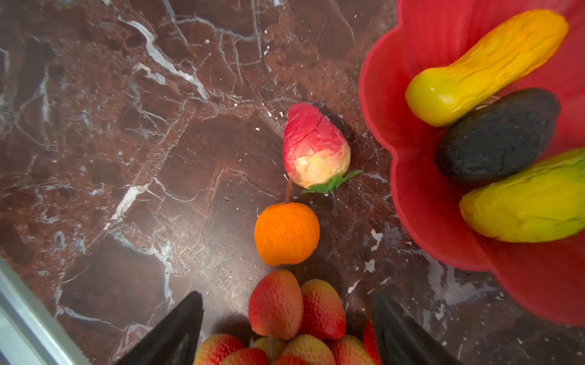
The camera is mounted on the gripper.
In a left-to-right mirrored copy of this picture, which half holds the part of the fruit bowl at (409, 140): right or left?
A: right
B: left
B
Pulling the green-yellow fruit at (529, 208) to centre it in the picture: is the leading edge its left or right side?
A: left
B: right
A
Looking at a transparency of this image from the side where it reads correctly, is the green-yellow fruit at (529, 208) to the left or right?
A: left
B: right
B
